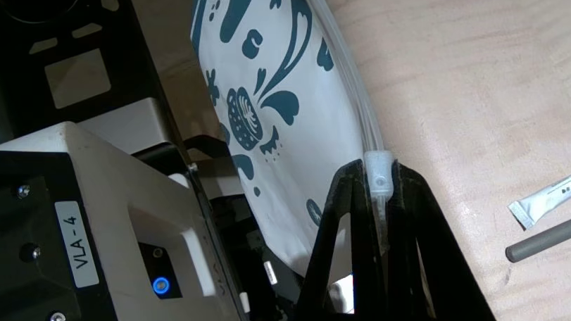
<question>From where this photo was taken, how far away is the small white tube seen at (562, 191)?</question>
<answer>268 millimetres</answer>
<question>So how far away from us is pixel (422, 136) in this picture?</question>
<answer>300 millimetres</answer>
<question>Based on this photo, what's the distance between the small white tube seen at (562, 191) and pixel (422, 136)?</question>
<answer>95 millimetres</answer>
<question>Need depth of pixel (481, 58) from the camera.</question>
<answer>305 millimetres</answer>
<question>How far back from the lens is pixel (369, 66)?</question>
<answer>321 millimetres</answer>
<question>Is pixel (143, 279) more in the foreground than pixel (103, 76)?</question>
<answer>yes</answer>
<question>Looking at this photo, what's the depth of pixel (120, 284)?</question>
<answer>224 millimetres</answer>
